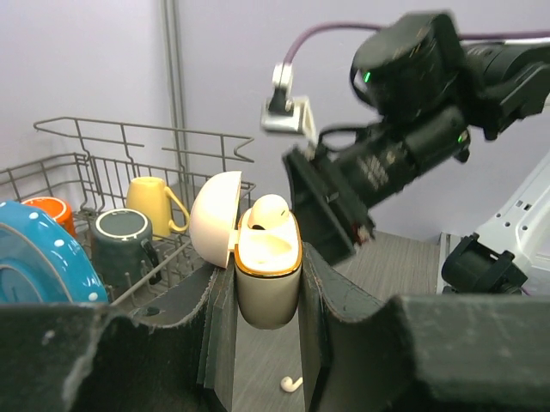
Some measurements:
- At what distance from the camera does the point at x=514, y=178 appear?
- 661 mm.
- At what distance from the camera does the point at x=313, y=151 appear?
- 274 mm.
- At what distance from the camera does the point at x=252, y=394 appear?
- 397 mm.
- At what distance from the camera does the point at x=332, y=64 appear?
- 721 mm.
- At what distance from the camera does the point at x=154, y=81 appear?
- 854 mm.
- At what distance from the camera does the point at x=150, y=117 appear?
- 870 mm.
